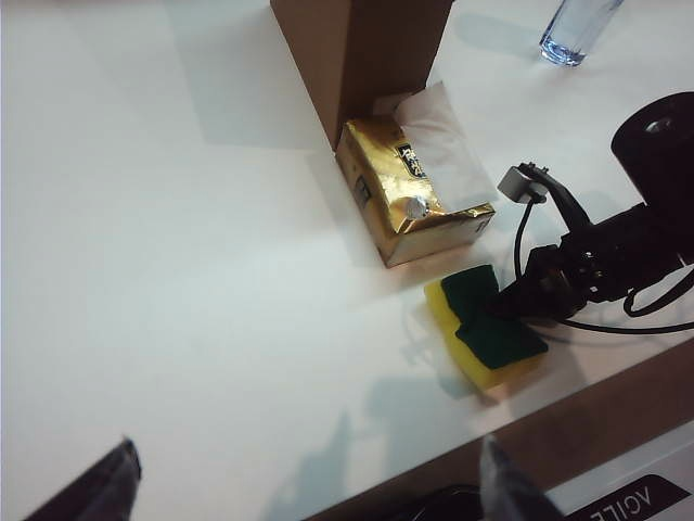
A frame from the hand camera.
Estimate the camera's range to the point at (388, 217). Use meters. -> Roughly 0.434 m.
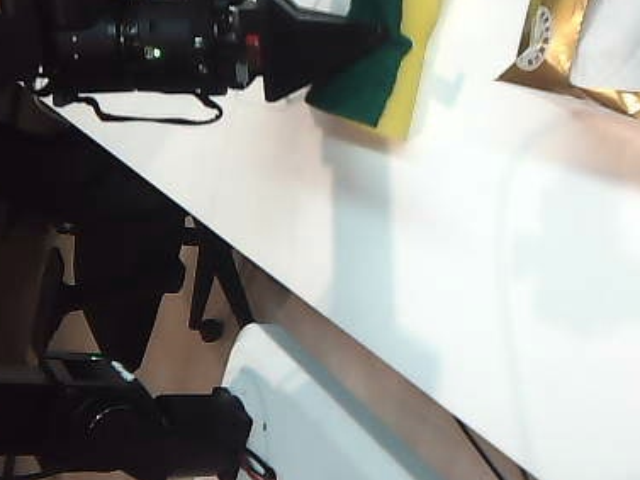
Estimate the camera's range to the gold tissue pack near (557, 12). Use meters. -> Roughly 0.284 m.
